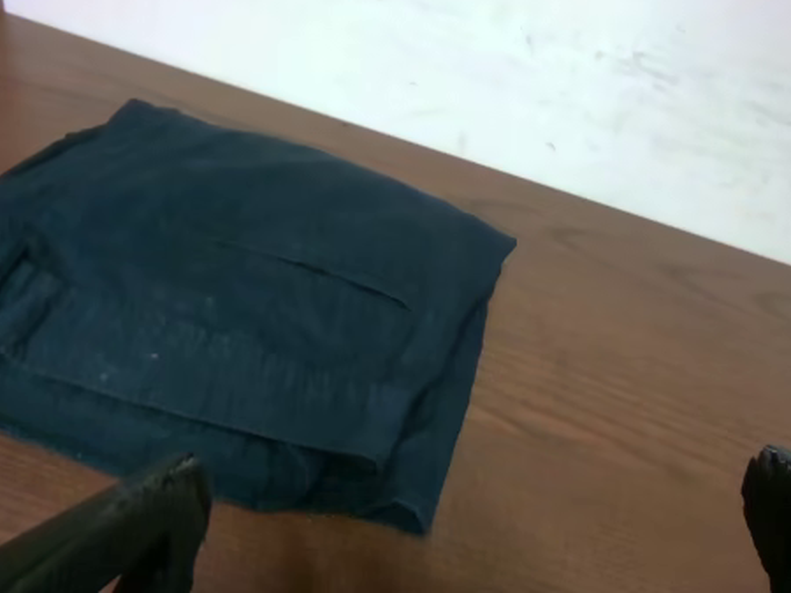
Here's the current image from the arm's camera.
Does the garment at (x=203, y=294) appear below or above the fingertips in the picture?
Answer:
above
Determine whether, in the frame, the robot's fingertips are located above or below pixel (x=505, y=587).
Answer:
above
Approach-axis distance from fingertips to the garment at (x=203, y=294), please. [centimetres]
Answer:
16.9 cm
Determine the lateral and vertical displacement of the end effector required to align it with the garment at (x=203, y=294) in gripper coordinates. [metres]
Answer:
left: 0.131 m and down: 0.055 m
